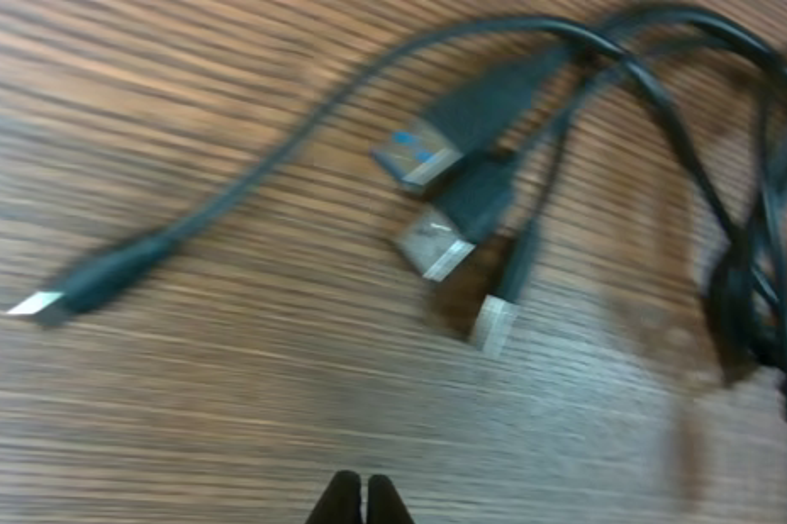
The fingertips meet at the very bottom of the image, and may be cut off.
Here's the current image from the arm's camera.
depth reading for the smaller plug located at (109, 272) ... 10 cm.
fingertip move to the black plug located at (460, 221) (L/R, U/D, F/B) ... 2 cm to the right, then 4 cm up, then 5 cm forward.
sideways and up-down gripper shift to the smaller plug located at (109, 272) ... 5 cm to the left, then 3 cm up.
